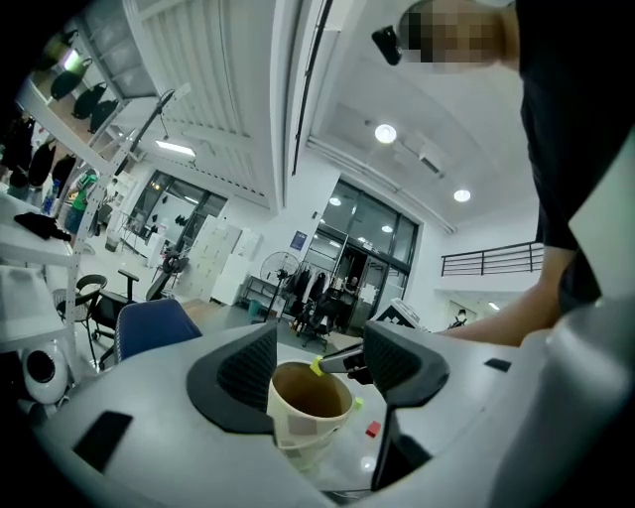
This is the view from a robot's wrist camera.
the surface at (380, 148) depth: 4.0 m
proximity winner the surface at (324, 287) vs the surface at (402, 280): The surface at (324, 287)
depth of the surface at (256, 269): 3.4 m
